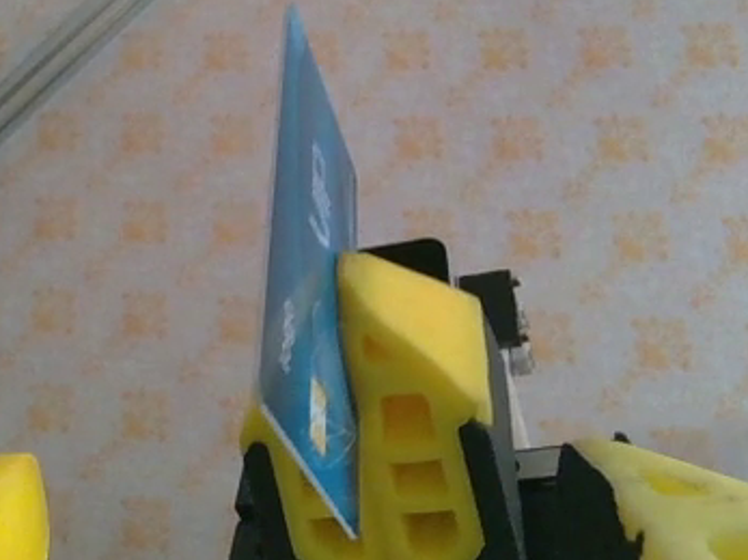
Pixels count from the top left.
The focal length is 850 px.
Query: What's the approach distance from the fingertips to the blue credit card near 305,388 in cm? Number only.
Result: 3.5
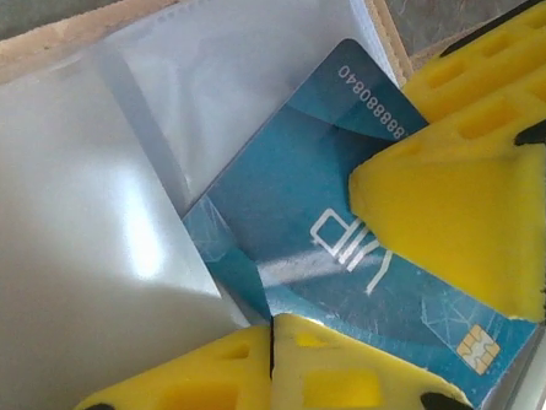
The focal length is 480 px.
Query: What's the approach distance from the fingertips to the blue credit card near 275,230 in cm? Number only.
Result: 1.1
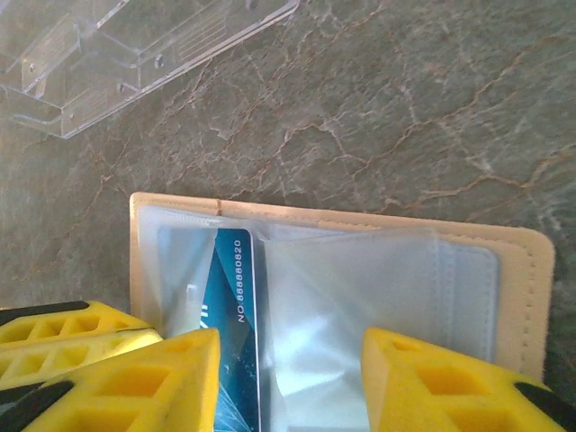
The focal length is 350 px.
Query: What's the approach distance from the fingertips to the blue credit card near 229,308 in cm? Number only.
Result: 2.5
